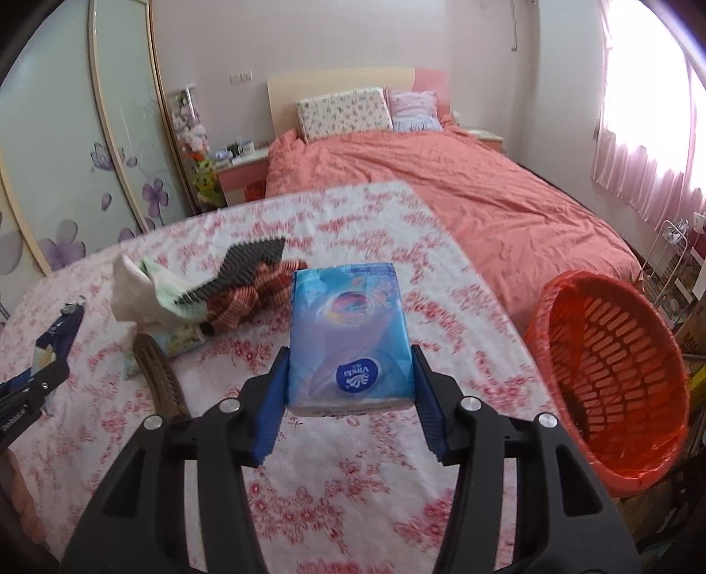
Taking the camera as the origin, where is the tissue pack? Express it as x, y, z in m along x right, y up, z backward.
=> [-0.001, -0.024, -0.107]
